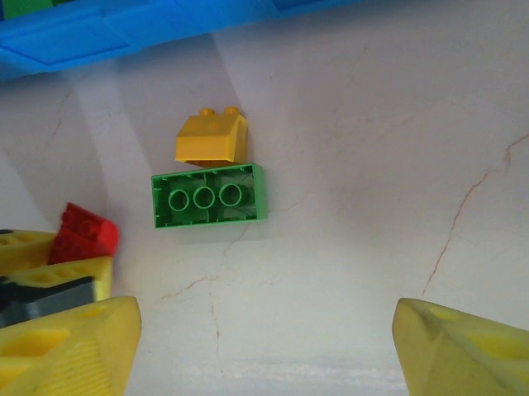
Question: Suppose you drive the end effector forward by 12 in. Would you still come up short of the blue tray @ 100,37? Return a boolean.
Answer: False

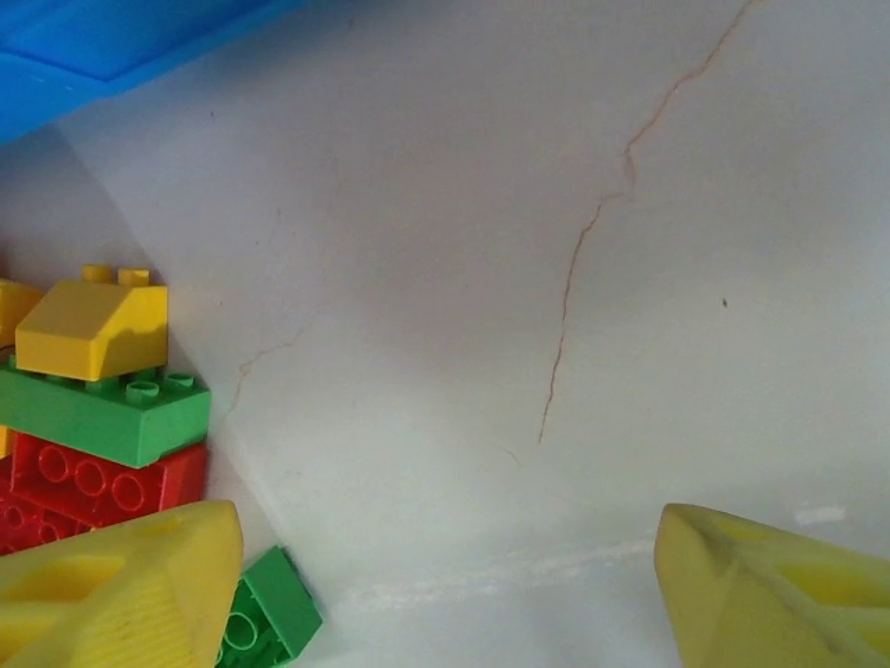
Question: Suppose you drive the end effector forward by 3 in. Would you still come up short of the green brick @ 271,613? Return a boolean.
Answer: False

